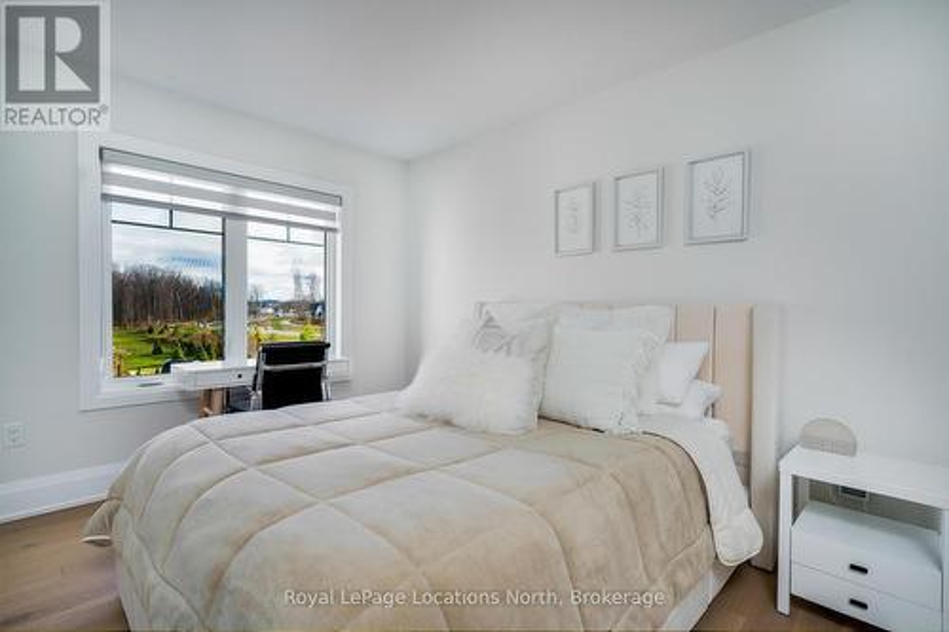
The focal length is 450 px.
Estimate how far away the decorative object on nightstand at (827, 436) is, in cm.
193.6
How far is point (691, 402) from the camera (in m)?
2.082
